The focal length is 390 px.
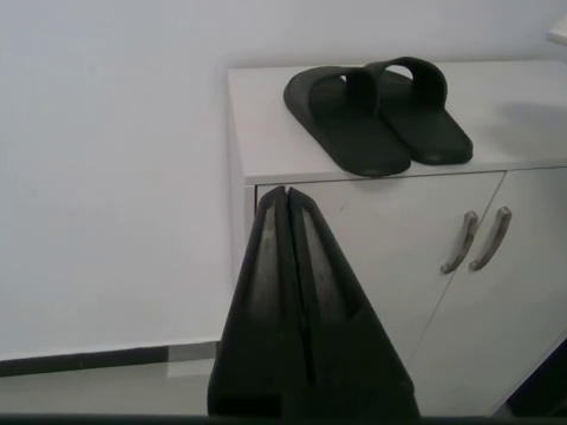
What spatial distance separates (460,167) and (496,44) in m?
0.310

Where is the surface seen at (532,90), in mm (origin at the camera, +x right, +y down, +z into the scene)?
(275, -136, 448)

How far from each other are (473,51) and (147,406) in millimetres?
799

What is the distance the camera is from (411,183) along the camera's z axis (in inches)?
12.05

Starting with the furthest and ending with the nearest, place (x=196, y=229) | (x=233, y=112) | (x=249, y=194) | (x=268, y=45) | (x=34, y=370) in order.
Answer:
(x=34, y=370)
(x=196, y=229)
(x=268, y=45)
(x=233, y=112)
(x=249, y=194)

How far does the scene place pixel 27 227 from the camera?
53.0cm

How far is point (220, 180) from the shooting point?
54.4 centimetres

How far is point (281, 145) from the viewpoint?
11.98 inches

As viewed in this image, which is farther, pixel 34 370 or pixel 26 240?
pixel 34 370

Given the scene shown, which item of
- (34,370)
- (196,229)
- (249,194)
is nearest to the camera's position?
(249,194)

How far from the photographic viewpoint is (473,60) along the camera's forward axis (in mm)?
522

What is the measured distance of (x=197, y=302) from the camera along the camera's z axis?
2.294 feet

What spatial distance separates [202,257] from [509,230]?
43.3cm

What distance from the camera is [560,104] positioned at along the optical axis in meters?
0.424

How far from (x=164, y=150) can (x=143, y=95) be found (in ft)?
0.252

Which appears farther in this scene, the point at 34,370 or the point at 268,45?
the point at 34,370

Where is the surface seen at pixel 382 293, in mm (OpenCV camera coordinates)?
(98, 81, 396)

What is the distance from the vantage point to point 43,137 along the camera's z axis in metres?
0.458

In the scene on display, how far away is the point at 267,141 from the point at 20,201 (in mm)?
401

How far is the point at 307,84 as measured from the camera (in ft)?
1.090

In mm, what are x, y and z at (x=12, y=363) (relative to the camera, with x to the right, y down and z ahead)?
(-524, 292, 698)

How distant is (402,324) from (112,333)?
1.781 ft

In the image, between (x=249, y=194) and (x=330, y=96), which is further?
(x=330, y=96)
